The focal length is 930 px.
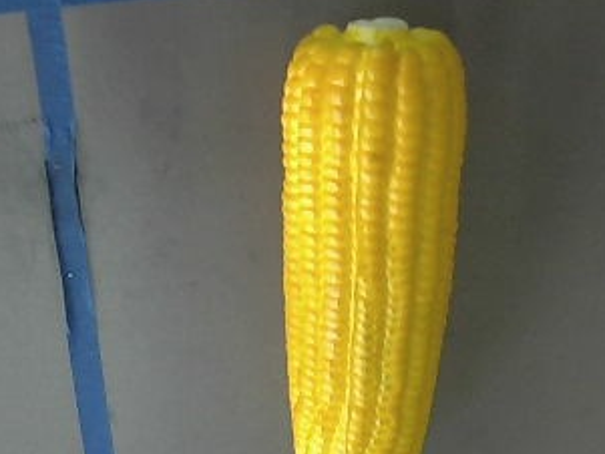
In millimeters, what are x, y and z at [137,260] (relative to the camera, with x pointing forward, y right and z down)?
(295, -53, 11)

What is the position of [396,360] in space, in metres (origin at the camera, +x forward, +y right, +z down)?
(0.270, 0.027, 0.039)

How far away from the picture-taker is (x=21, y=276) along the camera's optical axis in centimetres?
29.1

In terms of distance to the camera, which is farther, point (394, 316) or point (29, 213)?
point (29, 213)

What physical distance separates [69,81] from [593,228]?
0.175m

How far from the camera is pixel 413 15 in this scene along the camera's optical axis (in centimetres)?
28.0

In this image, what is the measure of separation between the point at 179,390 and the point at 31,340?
2.10 inches

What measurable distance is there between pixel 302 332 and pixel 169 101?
0.262 ft

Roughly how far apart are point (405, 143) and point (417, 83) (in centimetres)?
1.6

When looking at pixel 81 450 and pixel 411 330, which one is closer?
pixel 411 330

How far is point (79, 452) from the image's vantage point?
0.318 metres

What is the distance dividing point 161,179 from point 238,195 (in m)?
0.025

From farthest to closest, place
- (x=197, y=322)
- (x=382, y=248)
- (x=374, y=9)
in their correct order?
(x=197, y=322) → (x=374, y=9) → (x=382, y=248)

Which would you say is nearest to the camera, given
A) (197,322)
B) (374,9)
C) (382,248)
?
(382,248)

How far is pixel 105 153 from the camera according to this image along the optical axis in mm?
281

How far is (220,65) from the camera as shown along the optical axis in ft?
0.907

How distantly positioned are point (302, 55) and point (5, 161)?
97 mm

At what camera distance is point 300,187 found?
0.259 m

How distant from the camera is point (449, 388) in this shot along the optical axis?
33.0 centimetres

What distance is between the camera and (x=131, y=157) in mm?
283

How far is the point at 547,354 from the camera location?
0.329 metres

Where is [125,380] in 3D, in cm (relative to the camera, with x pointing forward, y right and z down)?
(31.0, -6.0, 5.2)

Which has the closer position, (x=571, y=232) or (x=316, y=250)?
(x=316, y=250)
